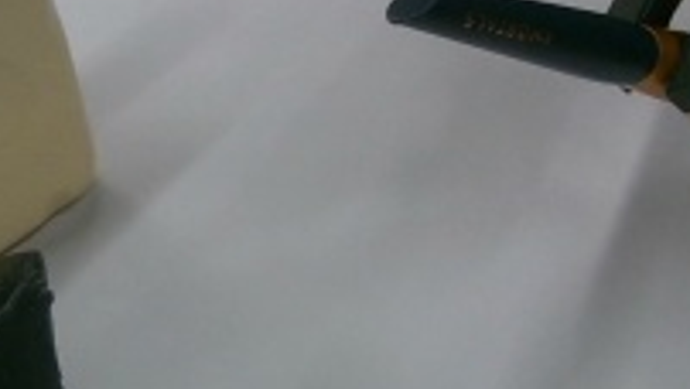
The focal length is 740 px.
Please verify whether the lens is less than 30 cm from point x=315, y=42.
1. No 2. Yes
1.

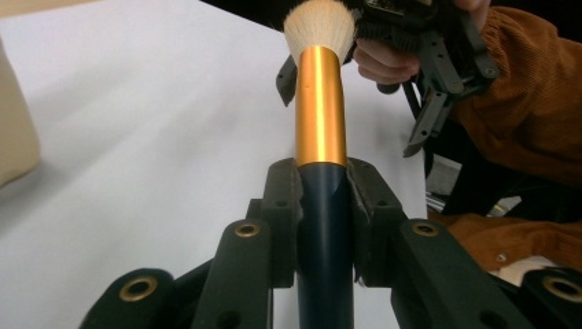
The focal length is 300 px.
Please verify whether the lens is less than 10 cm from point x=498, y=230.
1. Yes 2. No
2.

